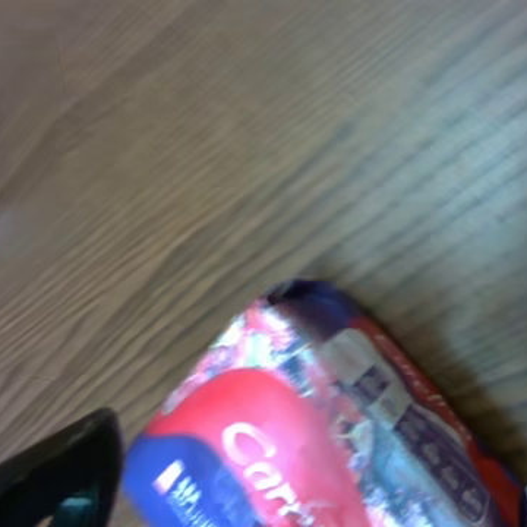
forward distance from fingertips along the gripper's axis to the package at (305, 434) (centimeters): 4.8
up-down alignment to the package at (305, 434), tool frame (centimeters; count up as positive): -4.7
